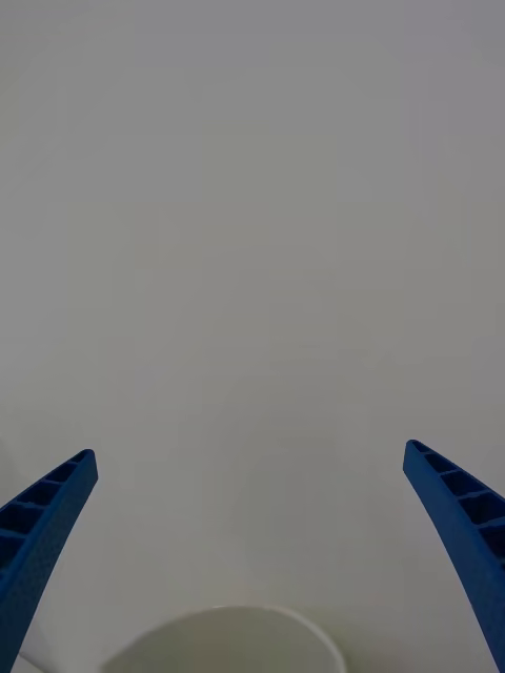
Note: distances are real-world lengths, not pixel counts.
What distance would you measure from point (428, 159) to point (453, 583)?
12.02 inches

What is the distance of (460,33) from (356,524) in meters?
0.37

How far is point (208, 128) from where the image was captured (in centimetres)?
37.4

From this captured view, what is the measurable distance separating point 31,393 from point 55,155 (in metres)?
0.27

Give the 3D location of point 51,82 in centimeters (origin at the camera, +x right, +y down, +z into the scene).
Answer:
(-21.8, -27.9, 44.6)

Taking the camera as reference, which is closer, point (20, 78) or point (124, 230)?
point (124, 230)

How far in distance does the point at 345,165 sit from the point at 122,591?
0.47 metres

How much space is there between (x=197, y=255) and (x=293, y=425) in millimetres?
177

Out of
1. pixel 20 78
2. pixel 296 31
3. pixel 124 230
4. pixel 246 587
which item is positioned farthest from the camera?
pixel 20 78

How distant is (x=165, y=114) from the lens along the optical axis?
392mm

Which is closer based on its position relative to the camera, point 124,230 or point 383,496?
point 383,496

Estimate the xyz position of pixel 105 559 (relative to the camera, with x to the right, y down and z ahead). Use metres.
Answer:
(-0.156, 0.240, 0.440)

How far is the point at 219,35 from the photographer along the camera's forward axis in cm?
36.6

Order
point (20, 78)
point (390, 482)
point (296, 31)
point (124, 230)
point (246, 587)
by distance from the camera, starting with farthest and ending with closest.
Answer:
1. point (20, 78)
2. point (124, 230)
3. point (246, 587)
4. point (296, 31)
5. point (390, 482)

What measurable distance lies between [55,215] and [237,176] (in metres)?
0.22

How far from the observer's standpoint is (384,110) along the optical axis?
31.3 centimetres

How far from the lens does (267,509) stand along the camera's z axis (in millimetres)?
362

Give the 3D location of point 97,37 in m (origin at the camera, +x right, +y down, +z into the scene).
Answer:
(-0.158, -0.309, 0.420)

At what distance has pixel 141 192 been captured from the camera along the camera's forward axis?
1.334 ft

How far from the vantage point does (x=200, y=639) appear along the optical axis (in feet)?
1.15

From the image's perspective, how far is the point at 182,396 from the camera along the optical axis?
395 millimetres

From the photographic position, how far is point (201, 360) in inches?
15.13

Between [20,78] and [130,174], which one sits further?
[20,78]
